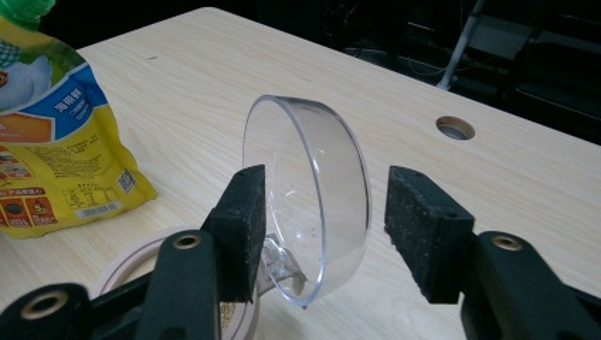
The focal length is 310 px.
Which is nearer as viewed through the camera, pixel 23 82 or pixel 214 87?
pixel 23 82

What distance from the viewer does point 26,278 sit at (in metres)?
0.240

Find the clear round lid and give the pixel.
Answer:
(308, 194)

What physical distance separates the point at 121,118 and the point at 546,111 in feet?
3.775

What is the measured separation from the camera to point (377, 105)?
42.9 centimetres

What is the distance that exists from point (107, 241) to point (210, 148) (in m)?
0.139

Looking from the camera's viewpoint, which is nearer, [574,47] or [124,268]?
[124,268]

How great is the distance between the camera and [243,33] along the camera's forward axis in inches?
22.24

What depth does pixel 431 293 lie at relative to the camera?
76mm

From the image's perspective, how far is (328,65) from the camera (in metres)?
0.499

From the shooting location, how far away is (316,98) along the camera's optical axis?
0.432 metres

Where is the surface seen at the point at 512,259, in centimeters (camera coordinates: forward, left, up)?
(6.0, -4.2, -1.8)

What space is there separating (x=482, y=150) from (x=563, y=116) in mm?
813

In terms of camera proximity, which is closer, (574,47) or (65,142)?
(65,142)

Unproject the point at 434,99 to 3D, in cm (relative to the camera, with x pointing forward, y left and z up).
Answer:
(45.0, -19.7, 10.2)

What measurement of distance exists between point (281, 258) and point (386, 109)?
31.9 cm

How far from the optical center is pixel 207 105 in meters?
0.405

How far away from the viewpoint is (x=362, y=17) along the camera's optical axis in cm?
202.0
